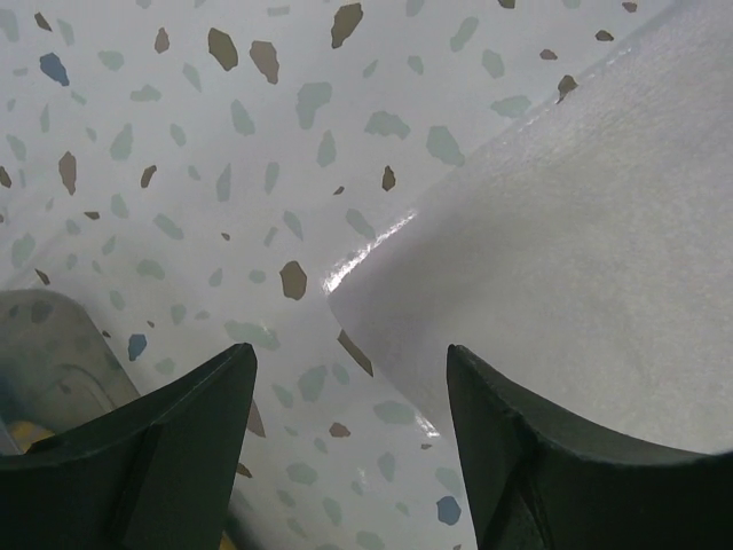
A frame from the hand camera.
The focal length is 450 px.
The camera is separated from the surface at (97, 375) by 262mm.
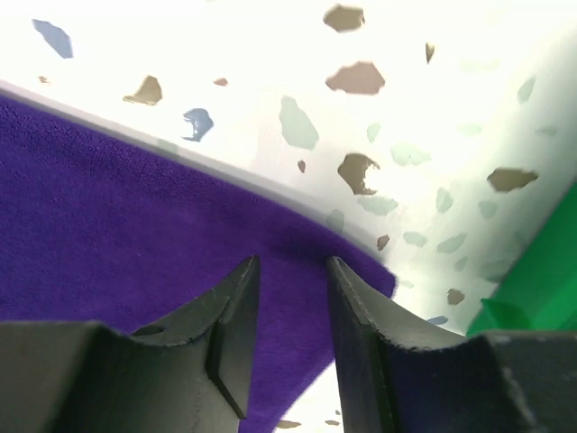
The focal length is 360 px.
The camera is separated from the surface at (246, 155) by 147mm.
